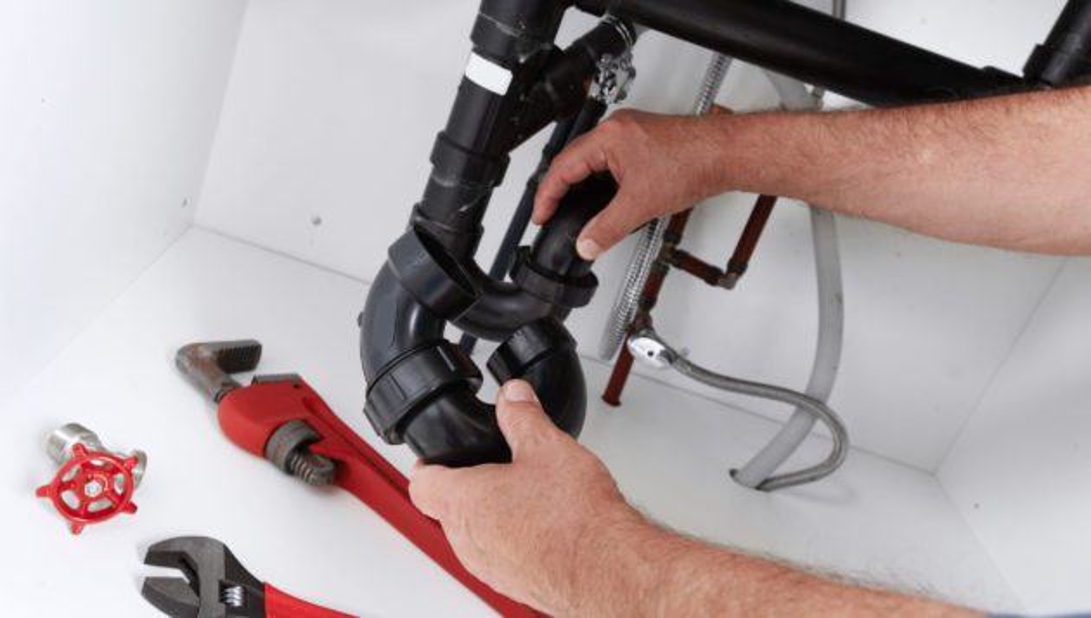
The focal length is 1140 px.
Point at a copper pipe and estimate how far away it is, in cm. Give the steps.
Location: (646, 303)
Edge pixels: (608, 402), (686, 210)
Size in pixels = √((686 − 608)² + (402 − 210)²) = 207 px
Physical size ≈ 15.8 cm
Distance from the camera = focal length × physical size ÷ size in pixels = 1140 × 15.8 ÷ 207 = 87.0 cm
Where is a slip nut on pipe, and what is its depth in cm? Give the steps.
Location: (416, 386)
Edge pixels: (367, 419), (464, 354)
Size in pixels = √((464 − 367)² + (419 − 354)²) = 117 px
Physical size ≈ 6.1 cm
Distance from the camera = focal length × physical size ÷ size in pixels = 1140 × 6.1 ÷ 117 = 59.4 cm
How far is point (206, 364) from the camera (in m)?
0.736
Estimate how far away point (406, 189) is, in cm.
93.0
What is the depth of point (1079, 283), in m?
0.904
